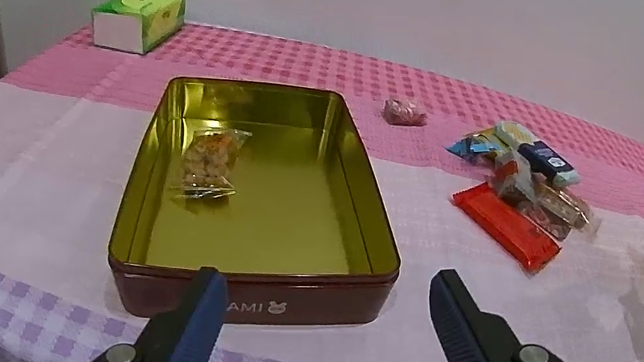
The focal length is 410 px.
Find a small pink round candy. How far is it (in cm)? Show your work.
Pixel: (403, 111)
Opposite edges: (382, 111), (426, 115)
Size in the image = √((426 - 382)² + (115 - 111)²) = 44 px
Actual size ≈ 5.7 cm
Distance = focal length × actual size / size in the image = 410 × 5.7 / 44 = 53.1 cm
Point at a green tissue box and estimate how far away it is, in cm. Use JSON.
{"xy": [139, 18], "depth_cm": 49.2}
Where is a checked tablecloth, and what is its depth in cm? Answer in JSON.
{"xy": [4, 172], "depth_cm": 28.8}
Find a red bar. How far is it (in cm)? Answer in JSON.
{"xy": [506, 231], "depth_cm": 35.2}
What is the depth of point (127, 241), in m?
0.24
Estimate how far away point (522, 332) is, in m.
0.27
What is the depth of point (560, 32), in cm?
60.6
